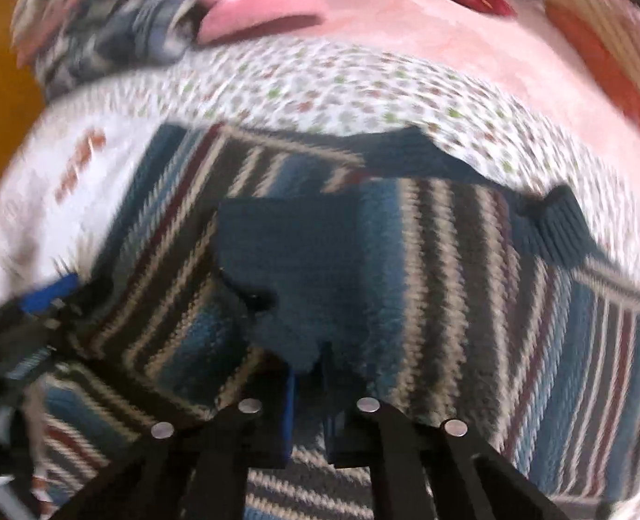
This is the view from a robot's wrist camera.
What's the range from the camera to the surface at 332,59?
About 0.257 metres

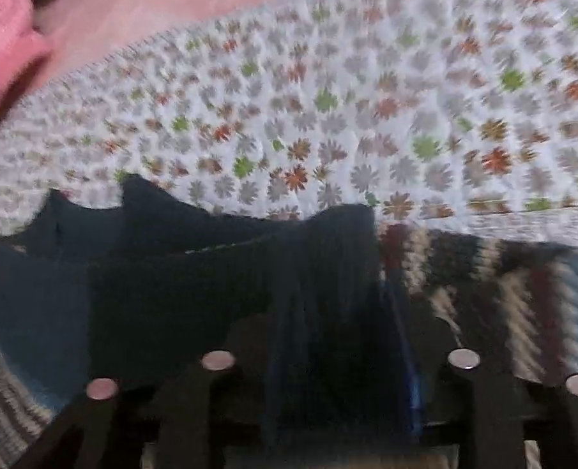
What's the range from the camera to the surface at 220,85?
About 0.246 metres

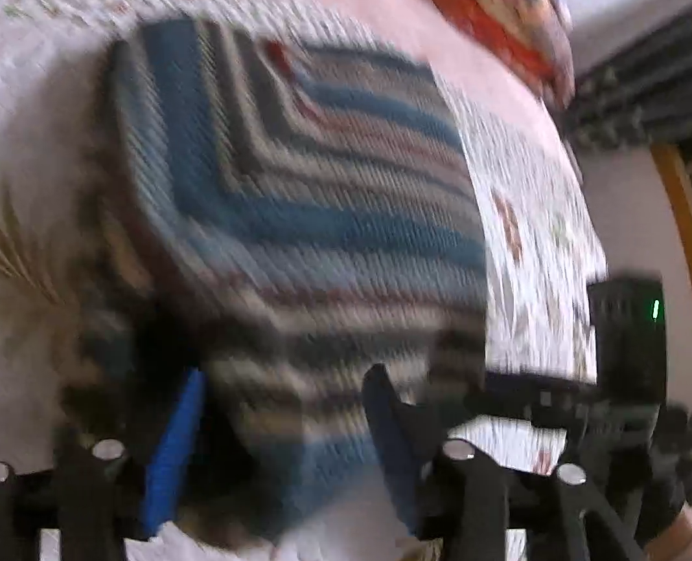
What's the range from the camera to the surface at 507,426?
About 0.359 metres

